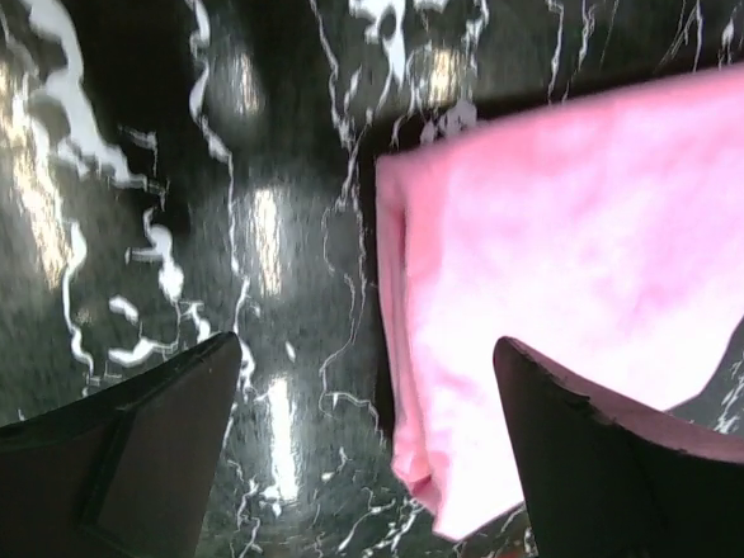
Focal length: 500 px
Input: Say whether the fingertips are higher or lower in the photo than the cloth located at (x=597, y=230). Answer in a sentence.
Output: In the photo, the fingertips appear lower than the cloth located at (x=597, y=230).
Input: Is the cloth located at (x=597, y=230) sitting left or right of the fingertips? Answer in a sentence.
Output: For alignment with the cloth located at (x=597, y=230), the direction of travel is right.
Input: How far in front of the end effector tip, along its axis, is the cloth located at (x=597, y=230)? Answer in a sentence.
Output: The gripper's remaining advance to be level with the cloth located at (x=597, y=230) is 6.6 cm.
